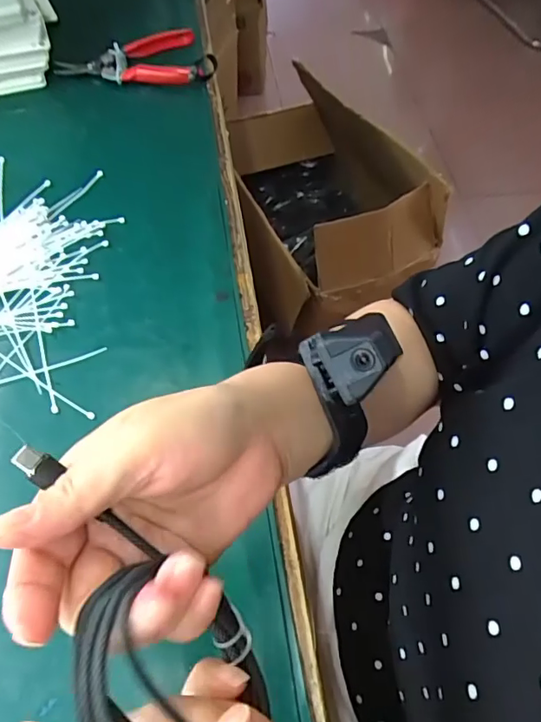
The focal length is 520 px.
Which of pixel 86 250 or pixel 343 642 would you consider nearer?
pixel 343 642

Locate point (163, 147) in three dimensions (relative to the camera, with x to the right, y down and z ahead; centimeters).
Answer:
(-11.1, -22.2, 54.4)

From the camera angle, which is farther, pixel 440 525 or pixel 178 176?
pixel 178 176

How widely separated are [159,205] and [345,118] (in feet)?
2.482

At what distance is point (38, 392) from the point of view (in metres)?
0.386

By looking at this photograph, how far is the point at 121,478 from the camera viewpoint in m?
0.186

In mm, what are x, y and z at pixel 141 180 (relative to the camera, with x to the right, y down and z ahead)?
(-128, -180, 520)

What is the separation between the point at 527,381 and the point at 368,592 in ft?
0.762

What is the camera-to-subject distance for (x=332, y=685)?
417 millimetres

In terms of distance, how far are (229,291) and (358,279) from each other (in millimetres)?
640

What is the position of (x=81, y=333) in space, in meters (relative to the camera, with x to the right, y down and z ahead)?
(-0.149, -0.022, 0.413)

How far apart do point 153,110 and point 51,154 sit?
0.122 meters

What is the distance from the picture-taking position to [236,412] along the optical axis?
21.4cm

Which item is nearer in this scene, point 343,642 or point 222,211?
point 343,642

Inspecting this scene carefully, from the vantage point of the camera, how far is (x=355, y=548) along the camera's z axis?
0.431m

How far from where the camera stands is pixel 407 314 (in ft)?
1.162

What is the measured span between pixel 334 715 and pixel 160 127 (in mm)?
573

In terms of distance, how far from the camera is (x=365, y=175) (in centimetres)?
117.4

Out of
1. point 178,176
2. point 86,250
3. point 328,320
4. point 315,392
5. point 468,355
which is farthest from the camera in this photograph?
point 328,320

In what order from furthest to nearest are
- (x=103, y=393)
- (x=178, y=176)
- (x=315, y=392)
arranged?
(x=178, y=176) → (x=103, y=393) → (x=315, y=392)

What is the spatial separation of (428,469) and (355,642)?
175 millimetres

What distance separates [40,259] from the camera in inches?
17.49

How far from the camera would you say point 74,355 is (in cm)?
40.0
